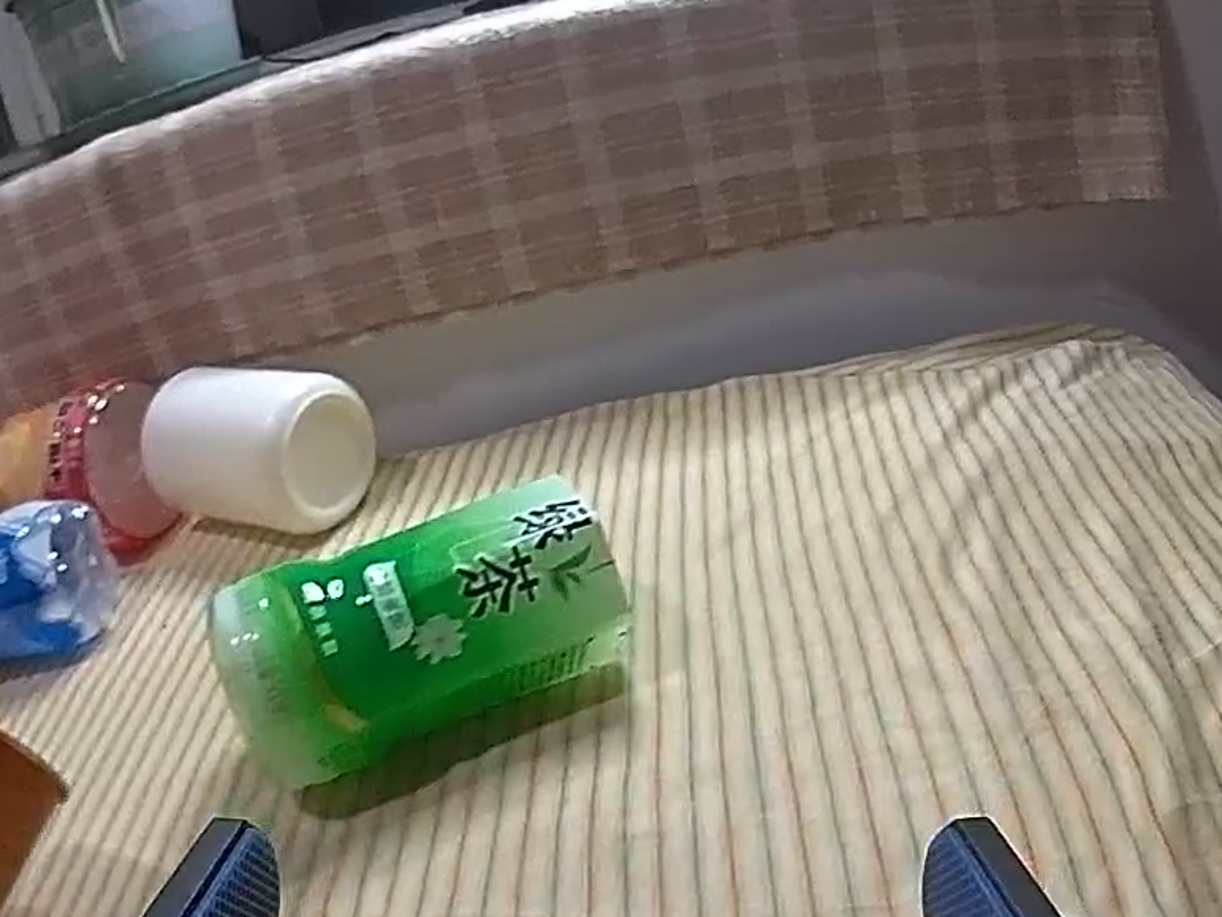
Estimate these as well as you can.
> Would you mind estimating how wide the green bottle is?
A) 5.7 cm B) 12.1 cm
A
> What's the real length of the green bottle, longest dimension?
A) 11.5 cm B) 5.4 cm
A
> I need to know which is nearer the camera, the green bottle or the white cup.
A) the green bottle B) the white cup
A
